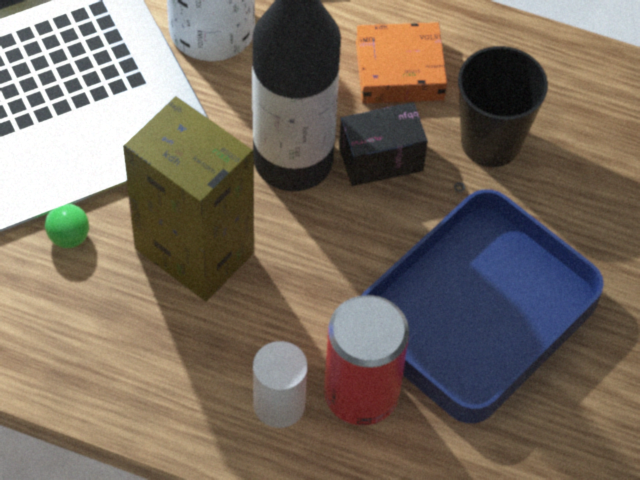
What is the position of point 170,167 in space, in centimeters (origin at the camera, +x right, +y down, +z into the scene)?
(-12.3, -6.0, 145.5)

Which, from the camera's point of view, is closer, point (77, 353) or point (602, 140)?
point (77, 353)

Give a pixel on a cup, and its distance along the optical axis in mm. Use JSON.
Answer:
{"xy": [498, 94], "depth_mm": 1666}

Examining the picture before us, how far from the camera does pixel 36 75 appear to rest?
5.554ft

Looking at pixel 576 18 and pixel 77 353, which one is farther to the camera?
pixel 576 18

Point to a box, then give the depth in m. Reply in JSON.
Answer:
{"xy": [190, 197], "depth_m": 1.446}

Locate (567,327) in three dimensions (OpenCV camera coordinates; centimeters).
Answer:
(21.7, 7.7, 154.8)

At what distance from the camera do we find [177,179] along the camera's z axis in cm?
144.9

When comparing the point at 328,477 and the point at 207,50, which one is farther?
the point at 207,50

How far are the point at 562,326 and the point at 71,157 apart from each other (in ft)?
1.572

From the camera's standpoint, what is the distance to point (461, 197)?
165.0 cm

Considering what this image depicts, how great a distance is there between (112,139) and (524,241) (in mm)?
396

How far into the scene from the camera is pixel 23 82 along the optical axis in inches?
66.42

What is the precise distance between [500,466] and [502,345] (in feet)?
0.378

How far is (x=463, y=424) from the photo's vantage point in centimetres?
153.2

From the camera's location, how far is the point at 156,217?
1524 mm

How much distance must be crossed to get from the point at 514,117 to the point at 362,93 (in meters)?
0.176

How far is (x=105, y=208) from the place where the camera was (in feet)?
5.358

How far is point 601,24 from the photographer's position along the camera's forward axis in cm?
265.1
